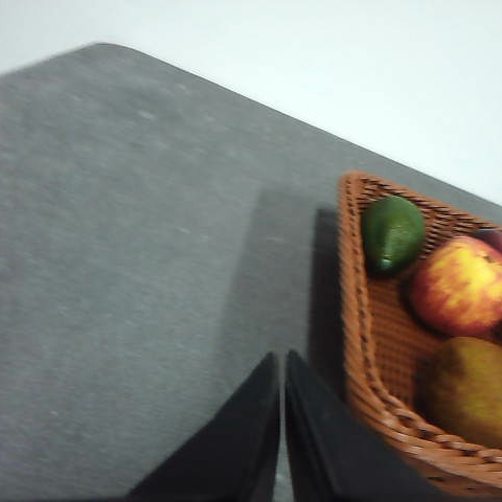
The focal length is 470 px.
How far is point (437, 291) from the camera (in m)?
0.339
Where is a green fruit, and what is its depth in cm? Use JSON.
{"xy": [476, 394], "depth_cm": 25.4}
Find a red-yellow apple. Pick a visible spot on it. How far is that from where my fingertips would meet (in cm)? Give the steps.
Where the fingertips would meet: pixel (286, 365), depth: about 12.3 cm
Red-yellow apple: pixel (466, 284), depth: about 32.9 cm
Ahead = object depth - fingertip depth = 32.9 - 12.3 = 20.6 cm
Right of the fingertips: about 12.6 cm
Down from the fingertips: about -0.7 cm
Straight-line distance = sqrt(ahead^2 + right^2 + down^2) = sqrt(20.6^2 + 12.6^2 + (-0.7)^2) = 24.2 cm
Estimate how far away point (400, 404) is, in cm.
20.6
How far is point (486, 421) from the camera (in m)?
0.249
